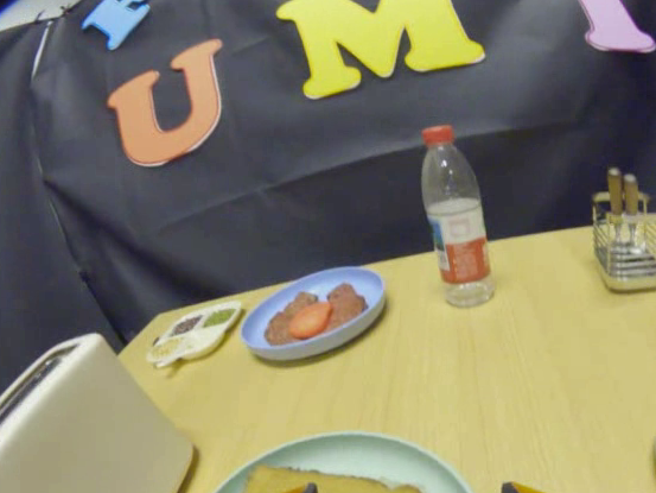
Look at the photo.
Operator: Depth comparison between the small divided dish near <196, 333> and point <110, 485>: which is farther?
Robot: small divided dish near <196, 333>
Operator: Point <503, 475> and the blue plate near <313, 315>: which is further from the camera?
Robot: blue plate near <313, 315>
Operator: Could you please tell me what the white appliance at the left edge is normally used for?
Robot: Toasting bread
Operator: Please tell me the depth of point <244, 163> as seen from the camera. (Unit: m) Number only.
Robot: 0.802
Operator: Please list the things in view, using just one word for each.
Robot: Table, bottle, plates, food, dish, toaster, rack, cutlery, letters, backdrop
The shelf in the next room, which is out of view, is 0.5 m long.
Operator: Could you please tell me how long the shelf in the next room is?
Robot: The shelf in the next room is 0.5 m long.
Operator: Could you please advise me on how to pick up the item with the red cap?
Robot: Grip it gently around the middle and keep it upright so that it isn't crushed or tipped over.
